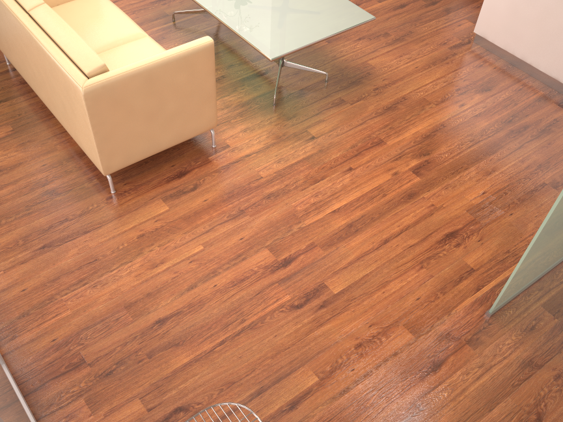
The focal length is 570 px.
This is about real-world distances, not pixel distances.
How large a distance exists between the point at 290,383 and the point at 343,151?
6.01 ft

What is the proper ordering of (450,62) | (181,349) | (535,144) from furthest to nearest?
(450,62) > (535,144) > (181,349)

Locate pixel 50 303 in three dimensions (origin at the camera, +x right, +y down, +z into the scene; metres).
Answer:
(-1.28, 0.51, 3.11)

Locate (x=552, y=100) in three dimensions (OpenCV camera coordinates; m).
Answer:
(2.11, -0.85, 4.63)

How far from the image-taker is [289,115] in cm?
435

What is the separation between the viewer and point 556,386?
9.57ft

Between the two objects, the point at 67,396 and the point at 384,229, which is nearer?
the point at 67,396

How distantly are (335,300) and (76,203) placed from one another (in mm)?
1751

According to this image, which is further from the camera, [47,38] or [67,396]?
[47,38]

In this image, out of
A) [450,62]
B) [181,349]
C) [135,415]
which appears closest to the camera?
[135,415]

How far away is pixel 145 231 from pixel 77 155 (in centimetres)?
87

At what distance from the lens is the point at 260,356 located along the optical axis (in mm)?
2950

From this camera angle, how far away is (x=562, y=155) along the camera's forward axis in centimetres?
418

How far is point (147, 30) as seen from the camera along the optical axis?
5065 millimetres

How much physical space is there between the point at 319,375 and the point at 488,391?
860 millimetres

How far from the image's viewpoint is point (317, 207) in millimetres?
3716

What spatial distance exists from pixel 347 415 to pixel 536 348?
1.13 meters

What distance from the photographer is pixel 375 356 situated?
2984 mm

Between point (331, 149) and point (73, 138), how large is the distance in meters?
1.81

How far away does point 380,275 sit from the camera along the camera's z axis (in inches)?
132

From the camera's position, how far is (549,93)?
469 centimetres

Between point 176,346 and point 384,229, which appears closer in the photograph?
point 176,346

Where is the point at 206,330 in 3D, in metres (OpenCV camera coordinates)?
(-0.40, 0.64, 3.04)
